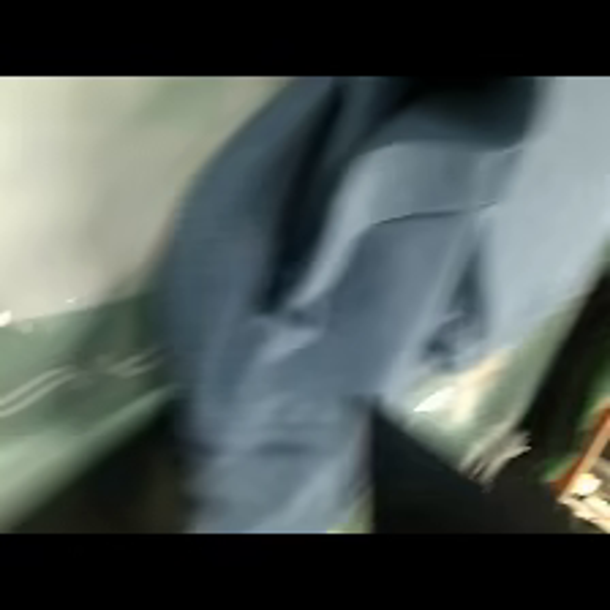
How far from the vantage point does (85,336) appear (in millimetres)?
146

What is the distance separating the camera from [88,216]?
0.131 m

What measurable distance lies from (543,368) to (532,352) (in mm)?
104

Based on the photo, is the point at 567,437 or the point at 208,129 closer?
the point at 208,129

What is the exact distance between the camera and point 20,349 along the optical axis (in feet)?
0.439

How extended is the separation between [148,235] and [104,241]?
12 millimetres

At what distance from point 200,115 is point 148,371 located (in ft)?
0.219

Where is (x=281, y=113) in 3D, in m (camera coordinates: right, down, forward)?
(-0.001, -0.049, 0.159)

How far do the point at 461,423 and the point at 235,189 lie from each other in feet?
1.282

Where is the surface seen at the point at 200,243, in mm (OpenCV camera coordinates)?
(-20, -18, 159)

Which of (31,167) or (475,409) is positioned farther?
(475,409)

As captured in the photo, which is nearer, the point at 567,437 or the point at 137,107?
the point at 137,107

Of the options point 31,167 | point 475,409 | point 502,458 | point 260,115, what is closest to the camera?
point 31,167

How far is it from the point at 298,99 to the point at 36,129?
0.225ft

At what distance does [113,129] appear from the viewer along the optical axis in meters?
0.125

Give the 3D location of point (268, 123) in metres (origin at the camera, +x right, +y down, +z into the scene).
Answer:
(-0.004, -0.046, 0.158)

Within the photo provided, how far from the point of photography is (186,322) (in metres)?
0.171

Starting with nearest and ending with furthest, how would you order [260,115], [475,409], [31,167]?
[31,167]
[260,115]
[475,409]

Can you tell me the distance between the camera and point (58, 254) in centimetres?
13.0

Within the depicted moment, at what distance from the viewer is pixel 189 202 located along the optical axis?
151mm

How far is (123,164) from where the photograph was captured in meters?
0.131

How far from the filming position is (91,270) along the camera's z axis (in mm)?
138

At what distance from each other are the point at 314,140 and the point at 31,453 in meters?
0.102
